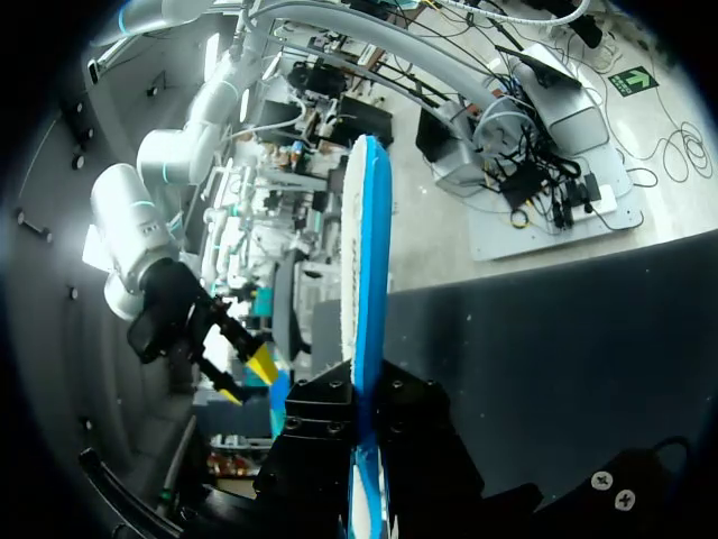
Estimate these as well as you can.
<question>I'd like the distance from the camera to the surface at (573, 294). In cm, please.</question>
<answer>The surface at (573, 294) sits about 14.3 cm away.</answer>
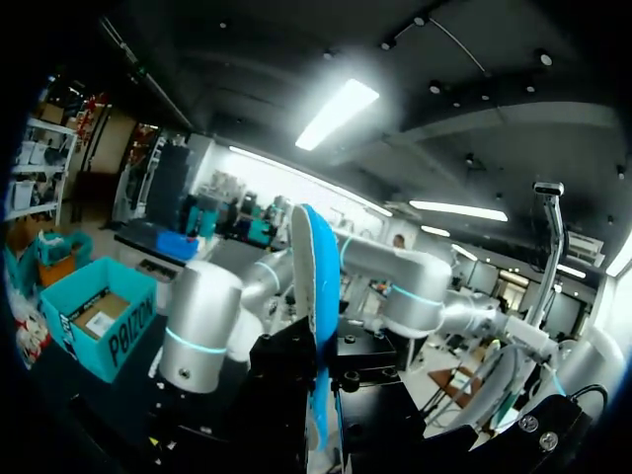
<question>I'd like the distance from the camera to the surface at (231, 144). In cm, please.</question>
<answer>The surface at (231, 144) sits about 516.4 cm away.</answer>
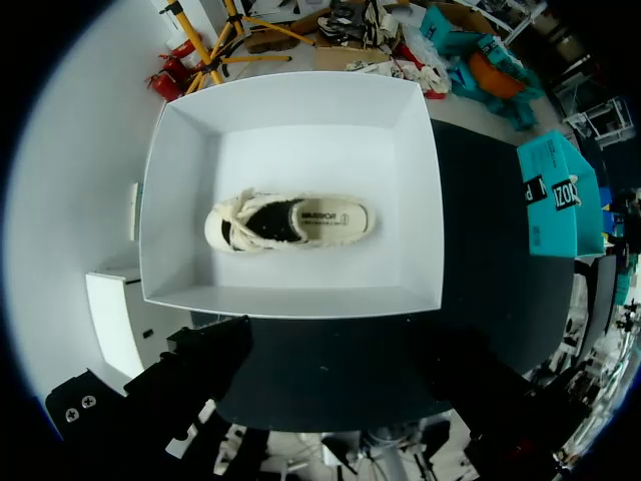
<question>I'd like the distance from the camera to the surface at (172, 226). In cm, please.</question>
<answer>The surface at (172, 226) sits about 27.2 cm away.</answer>
